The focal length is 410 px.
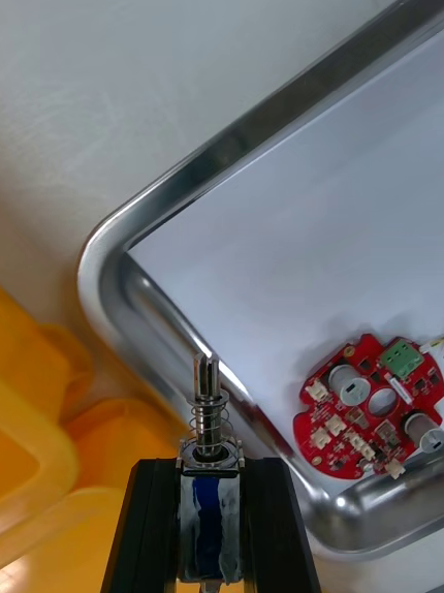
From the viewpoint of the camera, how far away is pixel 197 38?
0.157m

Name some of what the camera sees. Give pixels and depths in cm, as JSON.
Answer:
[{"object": "metal tray", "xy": [160, 197], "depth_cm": 15.7}]

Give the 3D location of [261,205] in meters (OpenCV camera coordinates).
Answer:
(0.018, -0.042, 0.184)

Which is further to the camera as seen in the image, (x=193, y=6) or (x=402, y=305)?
(x=402, y=305)

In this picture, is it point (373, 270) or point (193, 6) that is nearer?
point (193, 6)

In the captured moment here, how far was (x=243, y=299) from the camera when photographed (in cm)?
20.3

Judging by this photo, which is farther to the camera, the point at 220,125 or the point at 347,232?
the point at 347,232

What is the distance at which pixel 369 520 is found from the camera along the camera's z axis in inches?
10.20

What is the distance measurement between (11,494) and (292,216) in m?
0.165

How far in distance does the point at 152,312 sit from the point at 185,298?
0.018 metres

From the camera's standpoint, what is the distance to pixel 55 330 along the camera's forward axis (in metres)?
0.201

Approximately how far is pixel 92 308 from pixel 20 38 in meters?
0.110

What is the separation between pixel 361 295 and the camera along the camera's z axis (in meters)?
0.209

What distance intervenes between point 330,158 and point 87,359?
154 mm

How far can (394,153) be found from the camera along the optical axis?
0.181 meters

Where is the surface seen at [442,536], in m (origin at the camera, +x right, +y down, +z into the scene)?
(0.161, 0.175, 0.304)

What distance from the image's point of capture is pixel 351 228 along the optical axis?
0.635 feet

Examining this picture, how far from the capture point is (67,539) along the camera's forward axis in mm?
267
